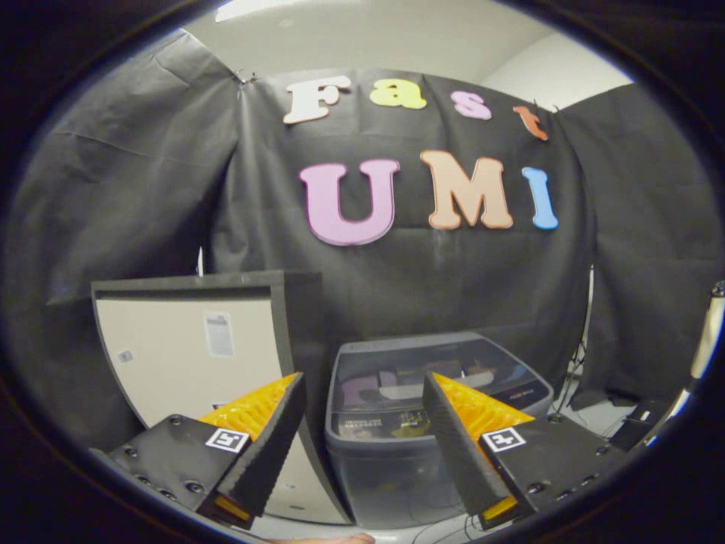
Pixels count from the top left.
Query: How far from the camera would you say the lidded washing machine @ (x=411, y=422) is?
1. 26 centimeters
2. 44 centimeters
3. 16 centimeters
4. 10 centimeters
Result: 1
Query: How far away from the viewer does the surface at (x=245, y=178) sit?
1. 60 centimeters
2. 129 centimeters
3. 605 centimeters
4. 279 centimeters
Result: 1
Query: By how much does the camera's distance to the surface at (x=358, y=114) exceed its distance to the pale cabinet @ (x=185, y=356)?
1. 47 centimeters
2. 22 centimeters
3. 32 centimeters
Result: 1
Query: Distance of the lidded washing machine @ (x=411, y=422) relative to the surface at (x=442, y=316)?
1. 31 centimeters
2. 64 centimeters
3. 21 centimeters
4. 44 centimeters
Result: 4
Query: the camera and the surface at (x=442, y=316) less than 150 centimeters apart?
1. No
2. Yes
Result: 2
Query: does the surface at (x=387, y=168) sit further than 40 centimeters away from the lens
1. Yes
2. No
Result: 1
Query: What is the distance between the surface at (x=470, y=173) and the surface at (x=413, y=258), measured point to point?
1. 39 centimeters
2. 103 centimeters
3. 63 centimeters
Result: 1
